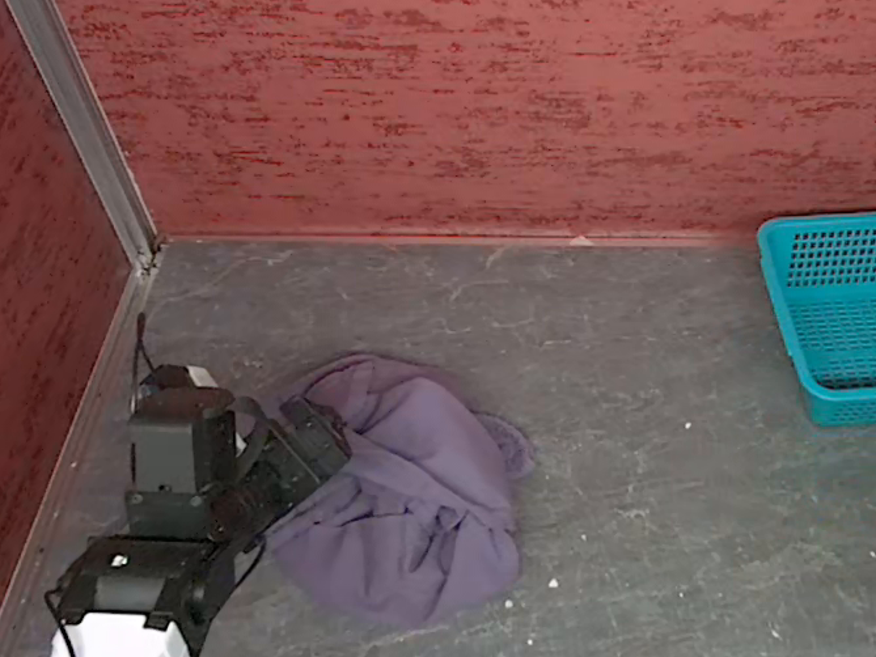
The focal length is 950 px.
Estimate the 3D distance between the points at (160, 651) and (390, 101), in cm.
72.9
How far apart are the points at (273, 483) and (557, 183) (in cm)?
60.9
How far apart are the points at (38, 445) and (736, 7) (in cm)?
88.9
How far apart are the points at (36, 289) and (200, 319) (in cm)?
18.5
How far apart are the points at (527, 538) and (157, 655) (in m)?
0.492
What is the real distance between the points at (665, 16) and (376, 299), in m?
0.485
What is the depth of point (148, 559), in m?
0.561
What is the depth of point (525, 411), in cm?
107.5
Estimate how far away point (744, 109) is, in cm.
110.5
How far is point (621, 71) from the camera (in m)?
1.061
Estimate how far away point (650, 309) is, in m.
1.174
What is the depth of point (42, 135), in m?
1.057
